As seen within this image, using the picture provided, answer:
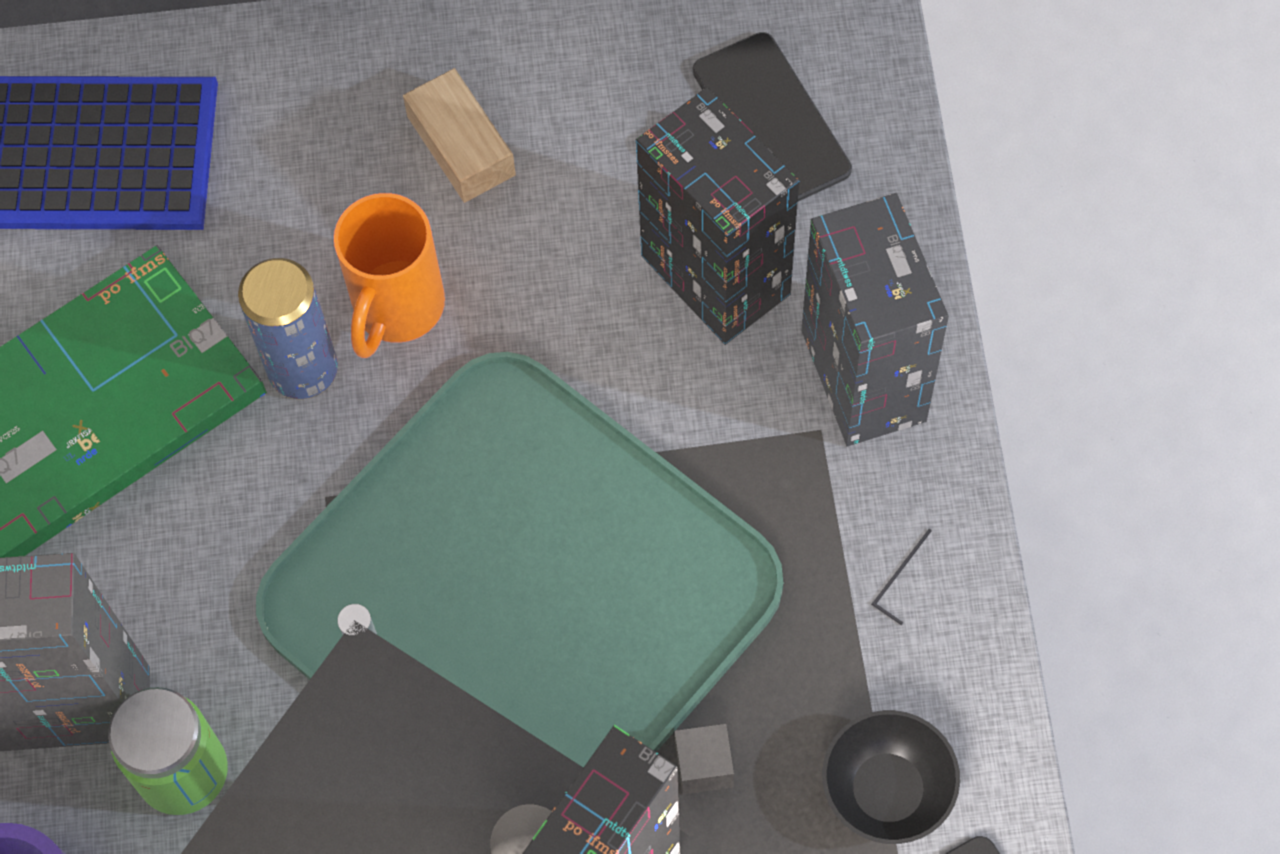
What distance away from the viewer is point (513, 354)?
1840 millimetres

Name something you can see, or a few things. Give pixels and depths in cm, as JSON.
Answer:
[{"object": "bowl", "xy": [891, 777], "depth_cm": 171.5}, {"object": "can", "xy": [288, 327], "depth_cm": 173.0}]

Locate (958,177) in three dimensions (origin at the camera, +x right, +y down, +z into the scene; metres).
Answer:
(0.347, -0.272, 2.704)

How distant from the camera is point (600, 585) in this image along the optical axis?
69.95 inches

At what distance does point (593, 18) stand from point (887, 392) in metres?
0.428

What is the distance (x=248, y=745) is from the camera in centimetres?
173.9

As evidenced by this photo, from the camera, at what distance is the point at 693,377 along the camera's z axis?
72.57 inches

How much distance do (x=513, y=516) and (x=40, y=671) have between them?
372mm

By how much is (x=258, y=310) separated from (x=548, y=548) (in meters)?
0.268

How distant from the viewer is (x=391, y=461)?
181.8cm

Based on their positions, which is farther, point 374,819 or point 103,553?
point 103,553

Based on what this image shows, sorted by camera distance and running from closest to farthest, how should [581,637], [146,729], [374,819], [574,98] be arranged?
[374,819] < [146,729] < [581,637] < [574,98]

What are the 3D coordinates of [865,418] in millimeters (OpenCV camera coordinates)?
(161, -6, 1779)

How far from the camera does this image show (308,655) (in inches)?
69.33

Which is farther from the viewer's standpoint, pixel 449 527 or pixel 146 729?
pixel 449 527

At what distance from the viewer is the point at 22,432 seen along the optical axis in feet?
5.947

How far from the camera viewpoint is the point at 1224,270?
8.700 ft

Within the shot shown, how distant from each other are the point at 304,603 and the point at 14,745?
0.731 ft
